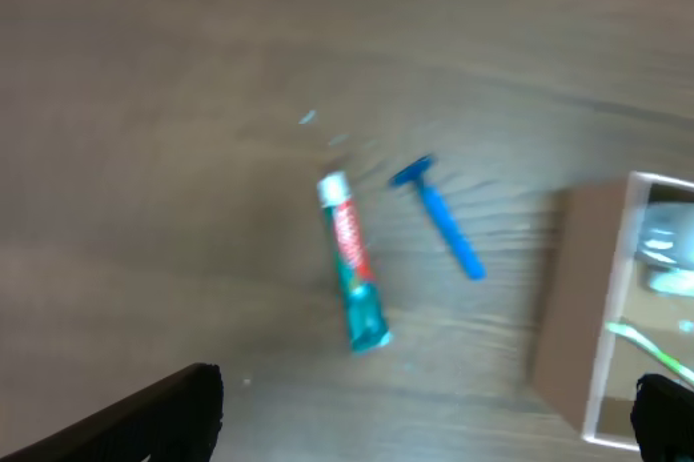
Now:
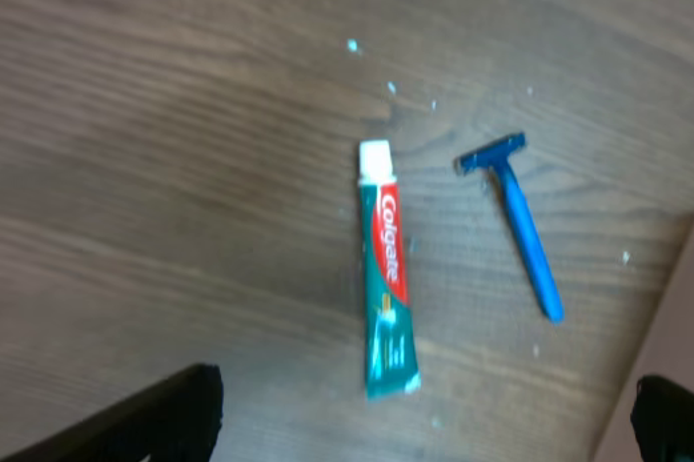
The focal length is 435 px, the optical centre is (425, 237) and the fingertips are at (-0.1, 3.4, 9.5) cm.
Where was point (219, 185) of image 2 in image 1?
[228, 219]
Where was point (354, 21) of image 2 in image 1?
[308, 100]
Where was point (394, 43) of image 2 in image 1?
[338, 109]
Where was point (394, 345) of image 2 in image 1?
[367, 313]
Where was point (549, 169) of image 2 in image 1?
[455, 176]
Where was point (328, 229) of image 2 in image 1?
[308, 240]
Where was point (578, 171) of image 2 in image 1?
[476, 173]
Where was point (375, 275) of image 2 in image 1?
[343, 266]
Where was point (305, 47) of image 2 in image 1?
[277, 122]
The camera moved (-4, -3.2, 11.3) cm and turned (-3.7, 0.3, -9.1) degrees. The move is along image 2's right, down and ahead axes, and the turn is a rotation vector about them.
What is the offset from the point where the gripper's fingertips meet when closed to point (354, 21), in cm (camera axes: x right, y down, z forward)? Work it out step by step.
Same point in image 1: (308, 100)
Lens distortion: small
Without the rotation = (308, 100) rotated by (3.7, -0.3, 9.1) degrees = (329, 51)
Parallax in y = 51 − 21 = 30 px
Pixels from centre = 51 − 237 = -186 px
Depth = (focal length × move down − pixels from centre × move ahead) ÷ parallax = (435 × (-3.2) − (-186) × 11.3) ÷ 30 = (-1392 − (-2101.8)) ÷ 30 = 709.8 ÷ 30 = 23.7 cm
Right of the camera = (x − centre x) × depth ÷ focal length = (354 − 425) × 23.7 ÷ 435 = -3.9 cm
Down from the camera = (y − centre y) × depth ÷ focal length = (21 − 237) × 23.7 ÷ 435 = -11.8 cm
Offset = (right, down, depth) − fingertips = (-3.9, -11.8, 23.7) − (-0.1, 3.4, 9.5) = (-3.8, -15.2, 14.2) cm
Between the fingers? no
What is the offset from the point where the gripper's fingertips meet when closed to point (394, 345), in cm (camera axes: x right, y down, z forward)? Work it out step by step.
Same point in image 1: (367, 313)
Lens distortion: small
Without the rotation = (367, 313) rotated by (3.7, -0.3, 9.1) degrees = (356, 274)
Parallax in y = 274 − 345 = -71 px
Pixels from centre = 274 − 237 = 37 px
Depth = (focal length × move down − pixels from centre × move ahead) ÷ parallax = (435 × (-3.2) − 37 × 11.3) ÷ (-71) = (-1392 − 418.1) ÷ (-71) = -1810.1 ÷ (-71) = 25.5 cm
Right of the camera = (x − centre x) × depth ÷ focal length = (394 − 425) × 25.5 ÷ 435 = -1.8 cm
Down from the camera = (y − centre y) × depth ÷ focal length = (345 − 237) × 25.5 ÷ 435 = 6.3 cm
Offset = (right, down, depth) − fingertips = (-1.8, 6.3, 25.5) − (-0.1, 3.4, 9.5) = (-1.7, 2.9, 16.0) cm
Between the fingers? no
